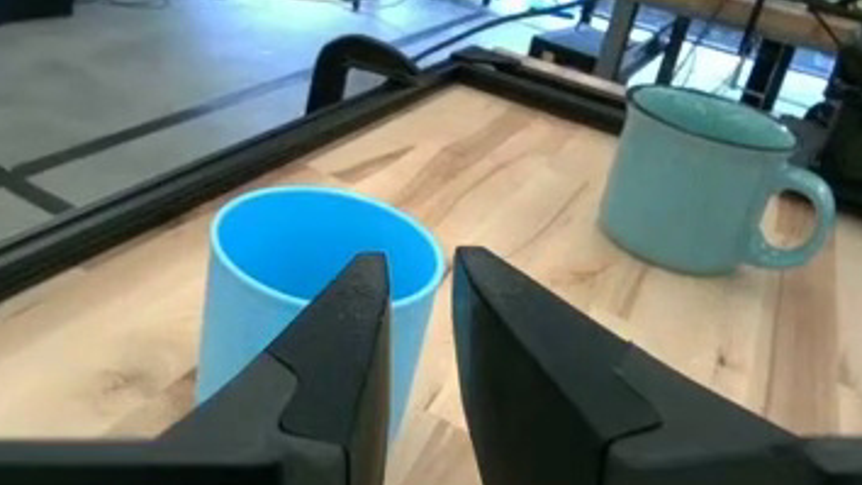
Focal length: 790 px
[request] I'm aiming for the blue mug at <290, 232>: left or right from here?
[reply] left
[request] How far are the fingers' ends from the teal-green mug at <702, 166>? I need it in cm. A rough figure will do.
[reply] 43
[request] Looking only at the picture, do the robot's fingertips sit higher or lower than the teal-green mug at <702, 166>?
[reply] lower
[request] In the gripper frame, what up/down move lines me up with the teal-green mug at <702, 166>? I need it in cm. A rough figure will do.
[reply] 12 down
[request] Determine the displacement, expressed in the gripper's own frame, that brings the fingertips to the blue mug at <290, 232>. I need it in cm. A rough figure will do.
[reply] 3 left, 9 down, 20 forward
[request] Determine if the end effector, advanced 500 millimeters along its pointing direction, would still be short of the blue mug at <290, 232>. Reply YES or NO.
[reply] NO
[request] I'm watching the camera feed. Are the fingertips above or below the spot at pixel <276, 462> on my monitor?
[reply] above
